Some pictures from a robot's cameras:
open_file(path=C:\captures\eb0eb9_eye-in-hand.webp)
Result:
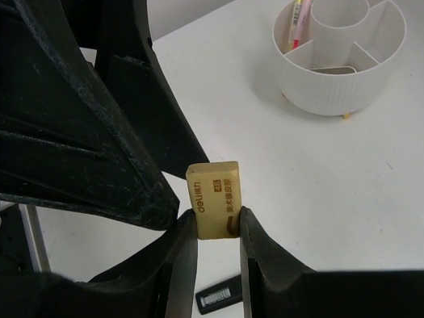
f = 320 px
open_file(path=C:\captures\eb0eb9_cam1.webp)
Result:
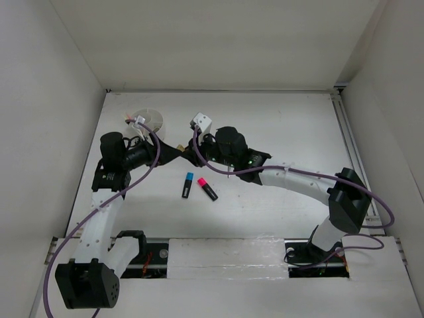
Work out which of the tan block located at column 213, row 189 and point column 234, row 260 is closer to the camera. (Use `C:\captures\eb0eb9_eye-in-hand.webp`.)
The tan block located at column 213, row 189.
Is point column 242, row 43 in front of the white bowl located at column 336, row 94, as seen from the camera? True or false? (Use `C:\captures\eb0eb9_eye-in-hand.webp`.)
False.
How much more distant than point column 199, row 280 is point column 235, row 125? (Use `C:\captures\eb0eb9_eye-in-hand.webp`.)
Roughly 9 centimetres.
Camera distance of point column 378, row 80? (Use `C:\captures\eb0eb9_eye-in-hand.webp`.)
Roughly 35 centimetres.
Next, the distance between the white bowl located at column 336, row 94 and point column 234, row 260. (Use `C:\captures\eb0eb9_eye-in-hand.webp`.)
Roughly 22 centimetres.
